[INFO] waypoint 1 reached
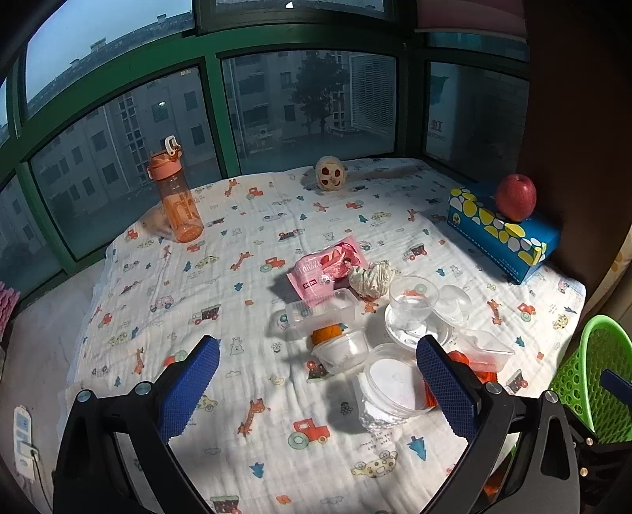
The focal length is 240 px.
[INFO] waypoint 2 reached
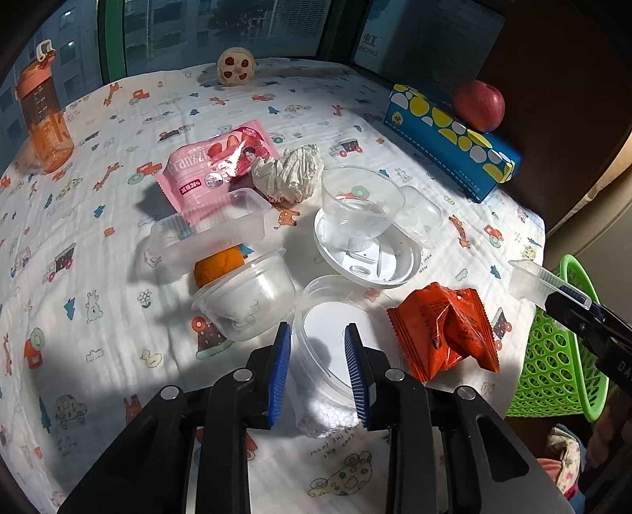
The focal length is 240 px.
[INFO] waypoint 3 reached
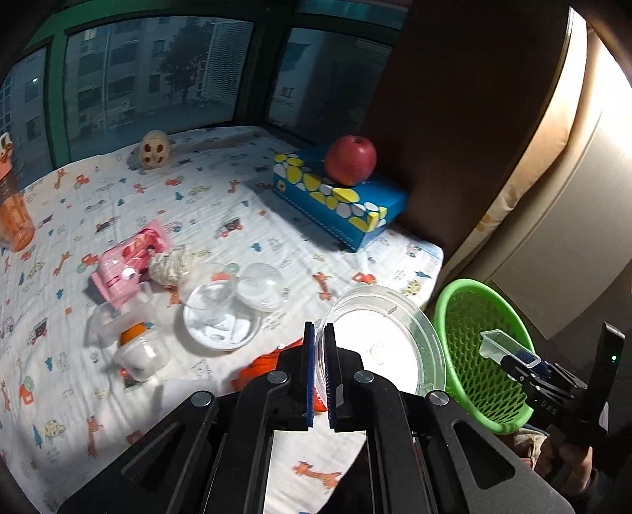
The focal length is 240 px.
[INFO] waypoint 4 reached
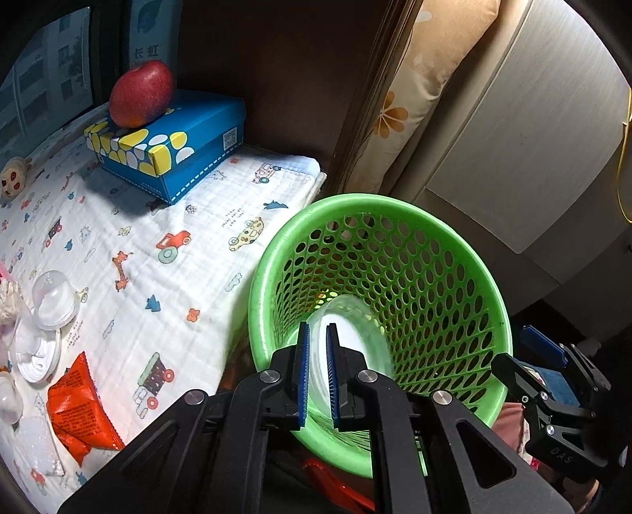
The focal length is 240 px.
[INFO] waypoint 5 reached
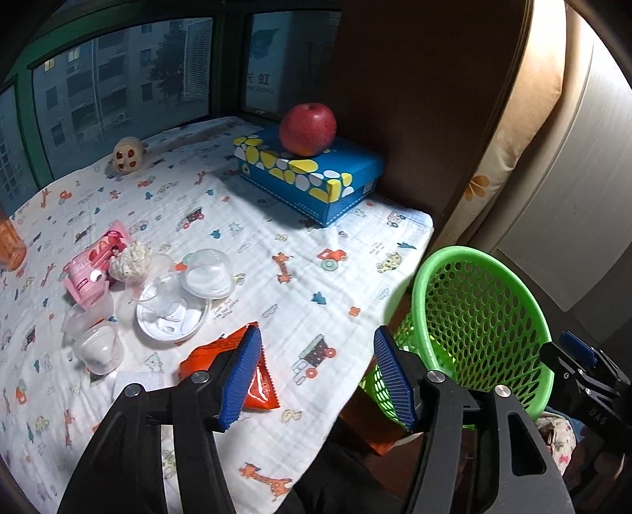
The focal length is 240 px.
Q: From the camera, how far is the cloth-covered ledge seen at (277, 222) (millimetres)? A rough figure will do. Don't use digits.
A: three hundred sixty-six millimetres
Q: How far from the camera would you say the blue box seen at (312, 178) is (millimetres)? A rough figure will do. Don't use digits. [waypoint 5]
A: three hundred thirteen millimetres
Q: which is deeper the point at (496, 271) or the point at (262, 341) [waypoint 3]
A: the point at (496, 271)
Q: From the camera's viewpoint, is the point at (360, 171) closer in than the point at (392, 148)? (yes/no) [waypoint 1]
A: yes
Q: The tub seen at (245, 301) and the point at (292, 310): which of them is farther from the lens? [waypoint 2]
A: the point at (292, 310)
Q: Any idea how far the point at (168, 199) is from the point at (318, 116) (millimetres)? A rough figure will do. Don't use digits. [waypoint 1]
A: four hundred sixty-five millimetres
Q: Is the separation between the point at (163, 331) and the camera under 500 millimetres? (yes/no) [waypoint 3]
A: yes
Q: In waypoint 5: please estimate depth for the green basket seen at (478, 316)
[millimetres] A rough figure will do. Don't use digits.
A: three hundred sixty-five millimetres
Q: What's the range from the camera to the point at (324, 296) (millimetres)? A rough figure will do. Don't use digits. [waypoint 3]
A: three hundred thirty-four millimetres
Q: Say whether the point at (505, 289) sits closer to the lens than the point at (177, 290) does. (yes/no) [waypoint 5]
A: no
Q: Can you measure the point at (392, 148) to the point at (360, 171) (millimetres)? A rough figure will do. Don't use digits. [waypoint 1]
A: two hundred forty-two millimetres
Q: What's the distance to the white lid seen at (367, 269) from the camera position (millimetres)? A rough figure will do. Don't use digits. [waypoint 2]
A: one hundred ninety-three millimetres
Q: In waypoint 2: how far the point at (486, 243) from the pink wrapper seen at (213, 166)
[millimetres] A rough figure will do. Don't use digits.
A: three hundred twenty millimetres
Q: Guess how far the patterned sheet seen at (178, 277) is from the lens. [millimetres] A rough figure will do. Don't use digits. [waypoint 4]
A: two hundred five millimetres
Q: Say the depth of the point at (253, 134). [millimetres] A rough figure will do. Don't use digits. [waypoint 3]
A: six hundred forty-five millimetres
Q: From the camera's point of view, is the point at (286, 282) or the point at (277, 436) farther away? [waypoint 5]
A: the point at (286, 282)
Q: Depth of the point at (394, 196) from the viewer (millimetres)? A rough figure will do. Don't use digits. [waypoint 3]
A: four hundred six millimetres
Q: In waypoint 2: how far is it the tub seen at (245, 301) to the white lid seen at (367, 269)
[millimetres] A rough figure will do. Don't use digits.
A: one hundred five millimetres
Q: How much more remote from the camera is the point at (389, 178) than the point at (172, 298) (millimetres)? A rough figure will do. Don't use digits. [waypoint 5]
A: one hundred sixty-four millimetres
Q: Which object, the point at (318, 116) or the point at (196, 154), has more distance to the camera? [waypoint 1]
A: the point at (318, 116)
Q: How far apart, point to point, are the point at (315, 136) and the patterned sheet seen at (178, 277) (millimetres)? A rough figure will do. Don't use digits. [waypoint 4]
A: two hundred forty-eight millimetres
